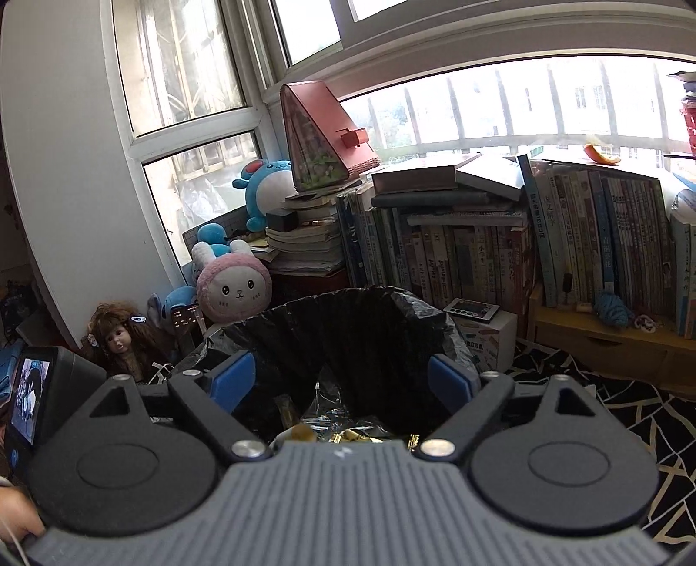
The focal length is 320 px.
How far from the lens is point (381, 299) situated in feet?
0.982

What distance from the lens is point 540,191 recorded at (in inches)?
15.56

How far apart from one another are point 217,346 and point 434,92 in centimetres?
67.7

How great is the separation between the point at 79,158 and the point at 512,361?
3.198 feet

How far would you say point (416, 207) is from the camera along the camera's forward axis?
1.699 ft

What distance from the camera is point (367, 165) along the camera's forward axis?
0.629m

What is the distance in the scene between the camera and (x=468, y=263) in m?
0.511

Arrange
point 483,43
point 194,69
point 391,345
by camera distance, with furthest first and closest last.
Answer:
point 194,69
point 483,43
point 391,345

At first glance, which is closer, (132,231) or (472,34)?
(472,34)

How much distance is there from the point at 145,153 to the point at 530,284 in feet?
2.827

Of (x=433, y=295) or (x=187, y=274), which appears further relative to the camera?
(x=187, y=274)

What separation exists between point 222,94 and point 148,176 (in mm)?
334

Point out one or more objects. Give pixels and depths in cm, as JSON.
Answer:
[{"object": "bin", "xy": [370, 314], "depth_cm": 31.3}]

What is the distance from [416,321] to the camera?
25.0cm

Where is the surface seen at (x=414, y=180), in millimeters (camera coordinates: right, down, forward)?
(113, -162, 507)

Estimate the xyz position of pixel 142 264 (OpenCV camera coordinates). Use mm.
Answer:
(-492, -37, 672)

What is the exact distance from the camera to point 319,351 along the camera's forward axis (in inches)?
13.94

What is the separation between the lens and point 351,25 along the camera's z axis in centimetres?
52.5
